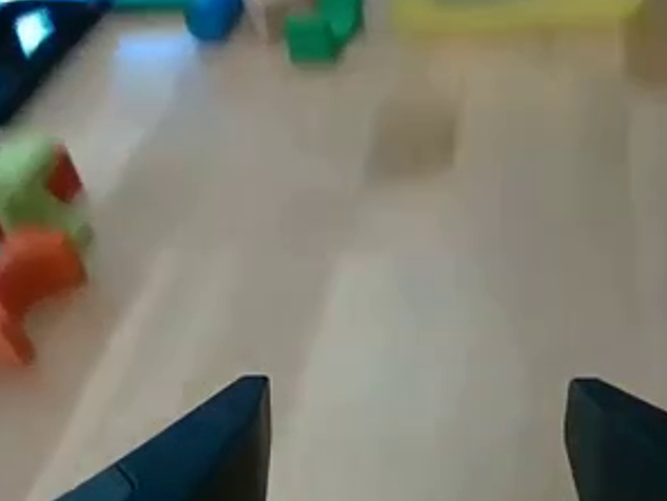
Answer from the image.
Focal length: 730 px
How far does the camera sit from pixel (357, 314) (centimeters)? about 33.1 centimeters
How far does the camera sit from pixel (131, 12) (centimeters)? about 58.0 centimeters
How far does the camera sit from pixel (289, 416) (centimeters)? about 29.6 centimeters
